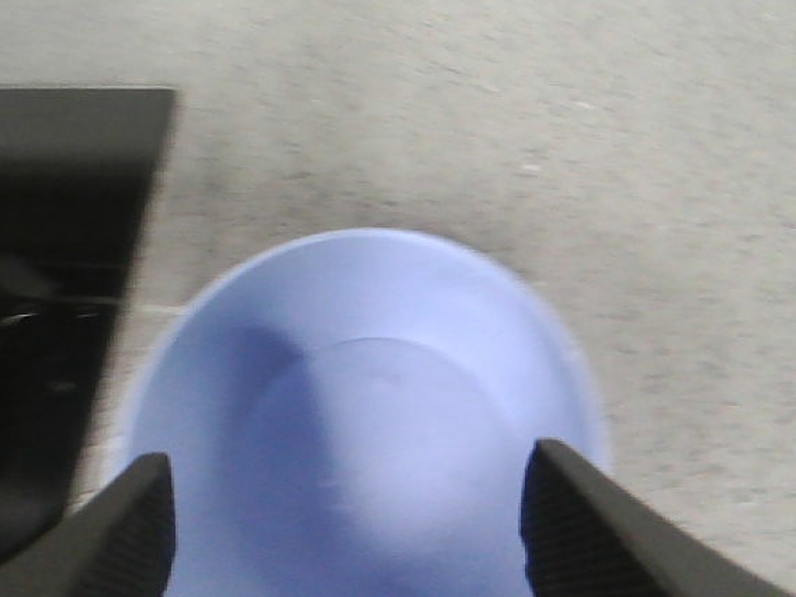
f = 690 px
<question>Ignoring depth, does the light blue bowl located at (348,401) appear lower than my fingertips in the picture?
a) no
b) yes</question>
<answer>a)</answer>
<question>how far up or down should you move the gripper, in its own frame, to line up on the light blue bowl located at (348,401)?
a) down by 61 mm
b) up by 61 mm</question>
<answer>a)</answer>
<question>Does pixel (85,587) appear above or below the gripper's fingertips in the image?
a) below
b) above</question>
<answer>a)</answer>
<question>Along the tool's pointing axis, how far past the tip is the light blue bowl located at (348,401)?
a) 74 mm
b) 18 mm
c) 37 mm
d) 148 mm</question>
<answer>d)</answer>
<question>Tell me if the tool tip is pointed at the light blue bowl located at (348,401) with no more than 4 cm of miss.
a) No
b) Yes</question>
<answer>a)</answer>
